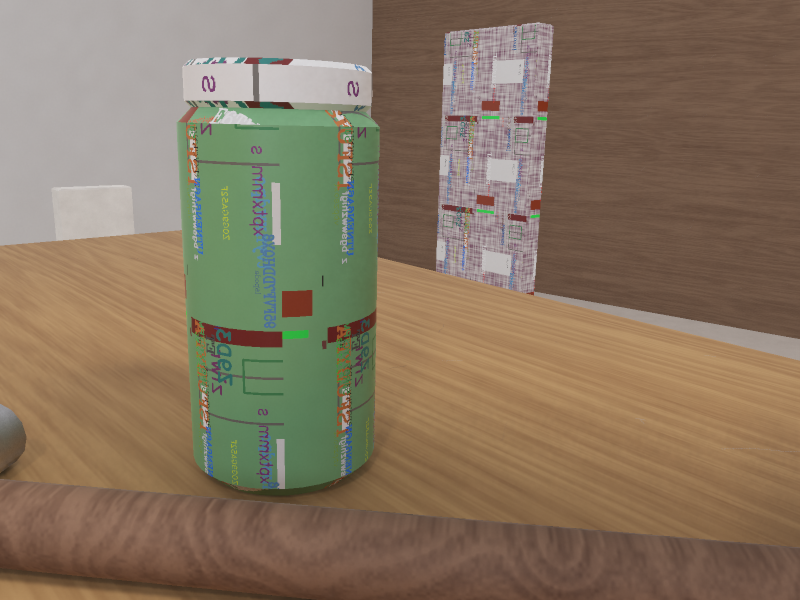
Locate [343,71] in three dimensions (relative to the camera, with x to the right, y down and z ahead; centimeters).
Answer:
(-1.8, -7.3, 22.5)

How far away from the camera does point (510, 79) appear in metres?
1.665

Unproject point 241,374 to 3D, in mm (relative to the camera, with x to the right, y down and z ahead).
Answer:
(-54, 25, 238)

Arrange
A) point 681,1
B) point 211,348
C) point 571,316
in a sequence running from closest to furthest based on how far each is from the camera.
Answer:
1. point 211,348
2. point 571,316
3. point 681,1

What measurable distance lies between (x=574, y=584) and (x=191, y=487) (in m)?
0.145

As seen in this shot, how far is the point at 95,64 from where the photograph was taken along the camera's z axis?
253.5cm

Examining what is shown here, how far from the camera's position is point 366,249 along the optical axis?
24.6 centimetres

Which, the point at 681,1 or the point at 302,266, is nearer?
the point at 302,266

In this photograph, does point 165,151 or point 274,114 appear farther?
point 165,151

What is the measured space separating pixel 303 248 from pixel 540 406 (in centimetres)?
16.6

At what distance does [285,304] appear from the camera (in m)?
0.231

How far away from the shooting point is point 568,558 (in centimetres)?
18.3

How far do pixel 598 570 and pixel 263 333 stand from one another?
124mm

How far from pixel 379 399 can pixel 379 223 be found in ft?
11.699

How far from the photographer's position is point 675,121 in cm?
284.3

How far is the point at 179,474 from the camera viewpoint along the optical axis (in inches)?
10.54

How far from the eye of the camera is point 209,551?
0.626ft
